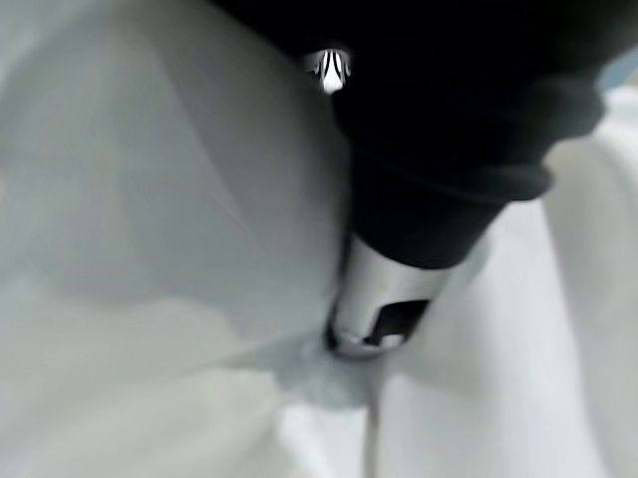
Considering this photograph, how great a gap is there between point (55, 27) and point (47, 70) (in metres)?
0.015

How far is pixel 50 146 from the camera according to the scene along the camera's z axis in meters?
0.121

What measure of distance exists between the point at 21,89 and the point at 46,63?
0.013m

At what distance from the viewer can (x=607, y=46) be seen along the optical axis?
99mm

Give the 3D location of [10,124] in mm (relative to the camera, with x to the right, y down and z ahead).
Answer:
(-121, -47, 113)

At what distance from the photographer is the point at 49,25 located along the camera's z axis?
0.106 metres

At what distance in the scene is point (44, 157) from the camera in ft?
0.400

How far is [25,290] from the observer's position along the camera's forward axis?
13.0cm

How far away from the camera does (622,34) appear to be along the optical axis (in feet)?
0.317

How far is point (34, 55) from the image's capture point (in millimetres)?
108

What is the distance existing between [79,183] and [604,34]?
0.667 feet

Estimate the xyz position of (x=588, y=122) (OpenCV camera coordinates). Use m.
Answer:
(0.103, -0.050, 0.119)

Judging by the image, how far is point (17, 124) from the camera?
114 mm

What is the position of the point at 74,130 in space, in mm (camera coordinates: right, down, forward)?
(-104, -48, 123)

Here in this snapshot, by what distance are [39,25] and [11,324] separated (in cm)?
12.0

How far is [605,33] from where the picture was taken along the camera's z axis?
9.5 cm
